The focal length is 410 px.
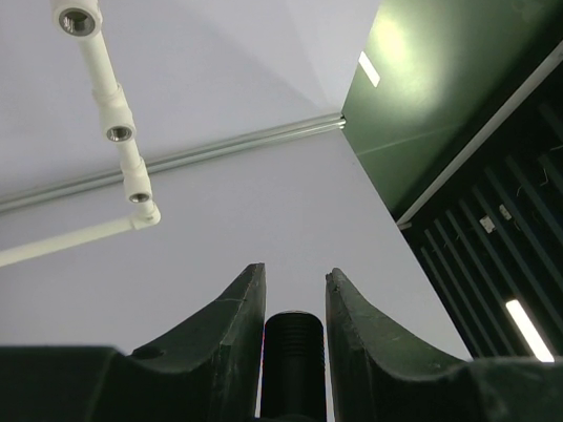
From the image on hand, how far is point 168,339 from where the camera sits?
82 millimetres

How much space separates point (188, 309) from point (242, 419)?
0.808 meters

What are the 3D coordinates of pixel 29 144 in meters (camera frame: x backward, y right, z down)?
(-0.808, -0.490, -0.130)

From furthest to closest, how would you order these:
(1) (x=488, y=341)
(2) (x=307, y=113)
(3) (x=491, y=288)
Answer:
(1) (x=488, y=341) > (3) (x=491, y=288) > (2) (x=307, y=113)

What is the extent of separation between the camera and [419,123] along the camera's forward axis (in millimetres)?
1720

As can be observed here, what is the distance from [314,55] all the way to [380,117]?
76.9cm

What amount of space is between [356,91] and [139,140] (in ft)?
2.606

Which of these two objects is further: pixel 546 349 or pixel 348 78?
pixel 546 349

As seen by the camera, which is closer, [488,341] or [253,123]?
[253,123]

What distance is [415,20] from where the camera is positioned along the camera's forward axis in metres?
1.212

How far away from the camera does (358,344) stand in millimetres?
79

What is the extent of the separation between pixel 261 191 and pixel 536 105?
131.6 cm

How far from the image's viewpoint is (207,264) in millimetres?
910

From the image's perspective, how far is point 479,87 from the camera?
163.2 centimetres

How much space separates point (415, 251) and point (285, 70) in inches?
85.31

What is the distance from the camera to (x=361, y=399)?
6.1cm

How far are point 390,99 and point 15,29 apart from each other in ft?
3.950

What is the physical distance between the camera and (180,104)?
86.9 centimetres

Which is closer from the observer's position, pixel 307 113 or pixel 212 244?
pixel 212 244

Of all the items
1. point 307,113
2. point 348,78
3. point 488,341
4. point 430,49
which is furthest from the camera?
point 488,341

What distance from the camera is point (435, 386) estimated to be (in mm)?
39

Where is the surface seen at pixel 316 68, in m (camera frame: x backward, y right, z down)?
(-0.920, 0.079, -0.316)

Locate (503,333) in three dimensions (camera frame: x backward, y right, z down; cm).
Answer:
(-221.1, 123.3, 67.9)
